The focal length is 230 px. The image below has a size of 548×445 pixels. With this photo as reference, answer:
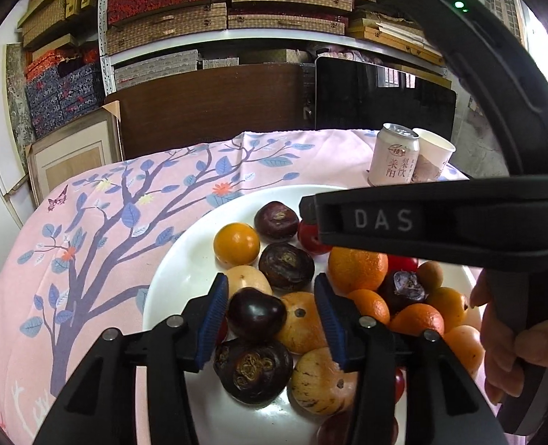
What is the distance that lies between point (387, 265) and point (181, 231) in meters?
0.198

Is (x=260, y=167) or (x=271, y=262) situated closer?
(x=271, y=262)

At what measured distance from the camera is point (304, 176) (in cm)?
31.0

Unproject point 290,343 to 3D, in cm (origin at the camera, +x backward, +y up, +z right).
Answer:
(-11.4, -6.9, 1.0)

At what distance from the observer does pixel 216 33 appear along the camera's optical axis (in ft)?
2.164

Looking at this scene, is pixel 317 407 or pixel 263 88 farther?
pixel 263 88

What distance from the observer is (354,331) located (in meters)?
0.071

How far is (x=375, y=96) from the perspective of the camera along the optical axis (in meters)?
0.855

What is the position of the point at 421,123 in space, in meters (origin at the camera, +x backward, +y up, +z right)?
(-0.967, 0.550, 0.826)

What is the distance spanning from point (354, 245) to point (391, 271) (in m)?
0.120

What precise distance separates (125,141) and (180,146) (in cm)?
26.5

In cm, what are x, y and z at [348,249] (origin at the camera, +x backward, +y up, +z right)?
(-15.3, -1.9, 5.3)

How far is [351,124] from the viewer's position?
3.040 feet

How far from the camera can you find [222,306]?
0.340 feet

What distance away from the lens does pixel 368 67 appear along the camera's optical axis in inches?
30.11

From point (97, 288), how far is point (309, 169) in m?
0.311

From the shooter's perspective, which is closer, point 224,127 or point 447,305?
point 447,305

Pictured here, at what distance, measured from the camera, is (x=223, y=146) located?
0.374 meters

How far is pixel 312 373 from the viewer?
9.1cm

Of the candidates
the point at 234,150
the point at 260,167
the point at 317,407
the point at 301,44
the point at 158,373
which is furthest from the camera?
the point at 301,44

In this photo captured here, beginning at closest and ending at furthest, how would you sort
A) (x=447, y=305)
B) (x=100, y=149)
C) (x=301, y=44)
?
1. (x=447, y=305)
2. (x=100, y=149)
3. (x=301, y=44)

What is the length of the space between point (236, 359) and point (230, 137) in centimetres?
95.1

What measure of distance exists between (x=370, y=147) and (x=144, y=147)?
89.4 cm
